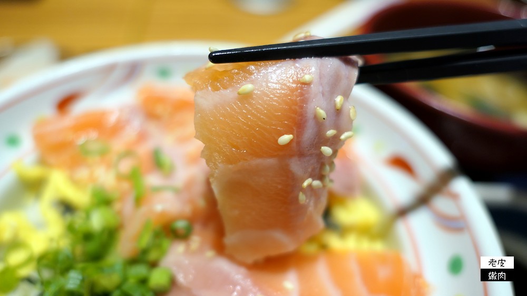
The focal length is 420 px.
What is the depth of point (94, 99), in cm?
14.6
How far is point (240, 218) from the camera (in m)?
0.097
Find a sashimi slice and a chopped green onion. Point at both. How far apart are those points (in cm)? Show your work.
Sashimi slice: pixel (272, 146), depth: about 8.5 cm
Chopped green onion: pixel (137, 184), depth: about 11.6 cm
Gap in the image plane: about 3.8 cm
Depth gap = 11.6 - 8.5 = 3.1 cm
Distance = sqrt(gap in the image plane^2 + depth gap^2) = sqrt(3.8^2 + 3.1^2) = 4.9 cm
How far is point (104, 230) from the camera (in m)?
0.112
